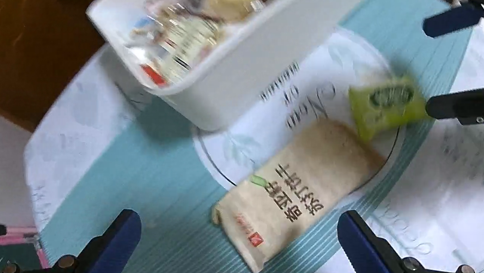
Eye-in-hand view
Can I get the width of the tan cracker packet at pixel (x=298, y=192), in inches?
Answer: Around 2 inches.
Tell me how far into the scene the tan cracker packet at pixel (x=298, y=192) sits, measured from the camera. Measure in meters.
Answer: Around 0.16 meters.
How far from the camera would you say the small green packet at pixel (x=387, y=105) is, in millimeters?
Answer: Around 162 millimeters.
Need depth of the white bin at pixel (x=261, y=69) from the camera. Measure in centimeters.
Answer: Around 18 centimeters.
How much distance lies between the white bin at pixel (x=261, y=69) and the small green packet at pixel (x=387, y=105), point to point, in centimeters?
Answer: Around 11 centimeters.
